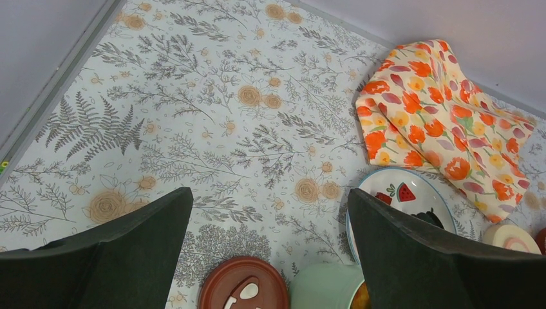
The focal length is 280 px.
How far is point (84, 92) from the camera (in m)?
0.391
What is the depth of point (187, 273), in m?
0.353
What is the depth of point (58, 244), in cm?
7.5
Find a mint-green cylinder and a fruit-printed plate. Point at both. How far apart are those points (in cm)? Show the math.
Mint-green cylinder: pixel (324, 286), depth ≈ 29.9 cm
Fruit-printed plate: pixel (396, 186), depth ≈ 47.4 cm
Offset across the image ≈ 18.0 cm
Depth offset = 47.4 − 29.9 = 17.5 cm
Total distance = √(offset across the image² + depth offset²) = √(18.0² + 17.5²) = 25.1 cm
